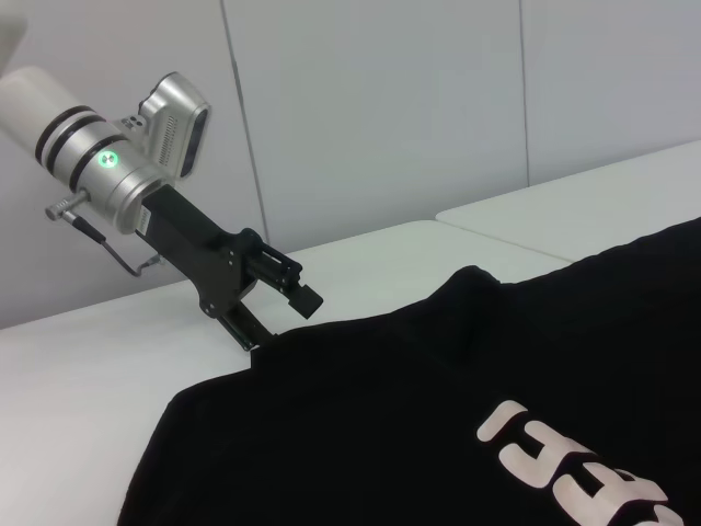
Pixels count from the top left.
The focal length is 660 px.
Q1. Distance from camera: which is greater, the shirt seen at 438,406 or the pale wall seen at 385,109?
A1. The pale wall.

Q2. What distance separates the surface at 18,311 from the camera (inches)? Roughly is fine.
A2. 30 in.

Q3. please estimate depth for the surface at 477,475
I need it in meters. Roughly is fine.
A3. 0.35 m.

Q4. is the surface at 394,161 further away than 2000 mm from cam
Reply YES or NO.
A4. NO.

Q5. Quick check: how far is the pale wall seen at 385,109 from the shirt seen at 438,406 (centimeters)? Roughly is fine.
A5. 55 cm.

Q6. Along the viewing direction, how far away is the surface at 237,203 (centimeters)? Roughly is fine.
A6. 84 cm.

